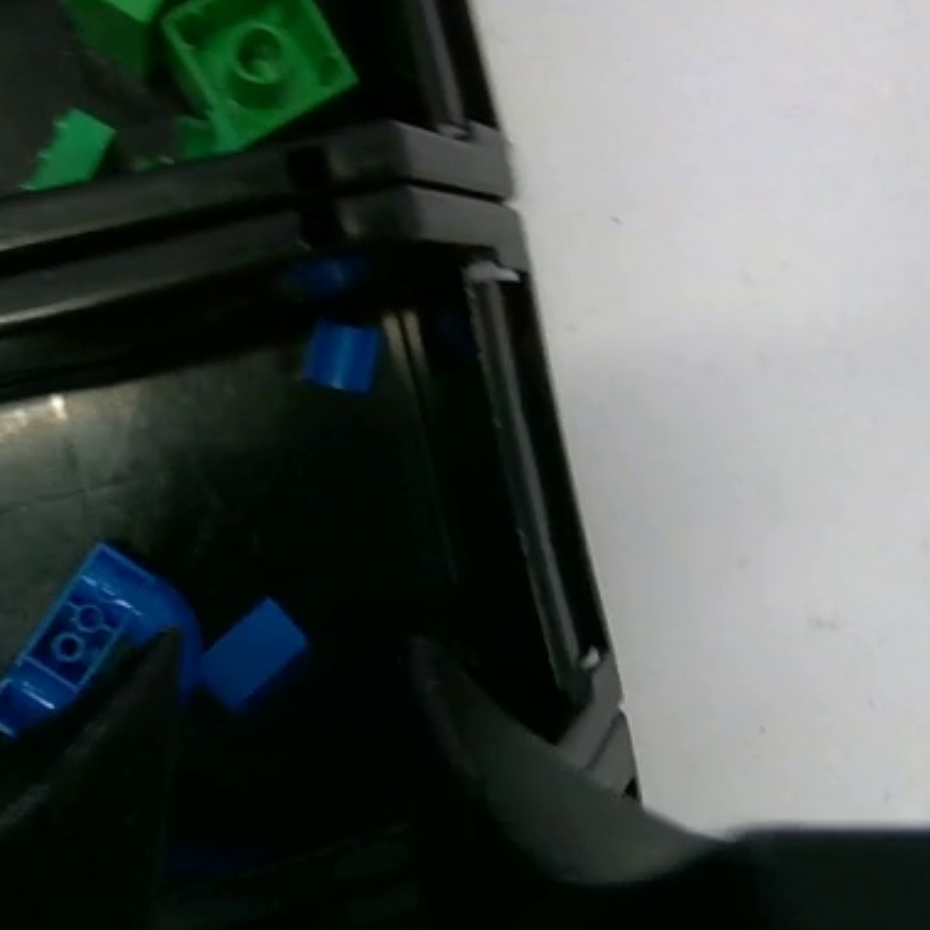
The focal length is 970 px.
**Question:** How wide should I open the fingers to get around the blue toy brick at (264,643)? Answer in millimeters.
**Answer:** around 17 millimetres

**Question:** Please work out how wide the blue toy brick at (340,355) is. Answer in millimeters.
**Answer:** around 17 millimetres

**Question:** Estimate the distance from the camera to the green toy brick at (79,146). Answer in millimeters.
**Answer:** around 211 millimetres

